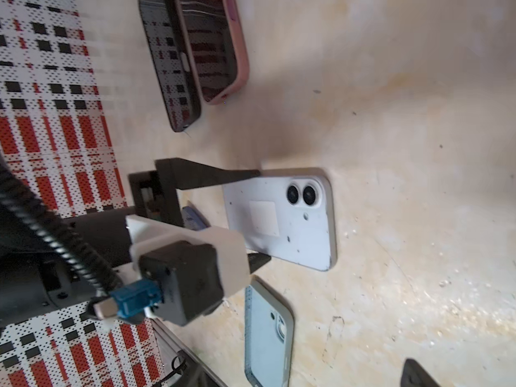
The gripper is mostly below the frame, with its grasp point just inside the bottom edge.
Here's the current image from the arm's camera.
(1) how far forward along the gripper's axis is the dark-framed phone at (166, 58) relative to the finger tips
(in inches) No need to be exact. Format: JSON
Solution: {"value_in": 12}
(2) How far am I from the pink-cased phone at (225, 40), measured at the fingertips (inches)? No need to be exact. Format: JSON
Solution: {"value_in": 10}
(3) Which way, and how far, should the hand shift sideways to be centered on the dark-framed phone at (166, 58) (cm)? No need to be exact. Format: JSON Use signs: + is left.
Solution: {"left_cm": 15}
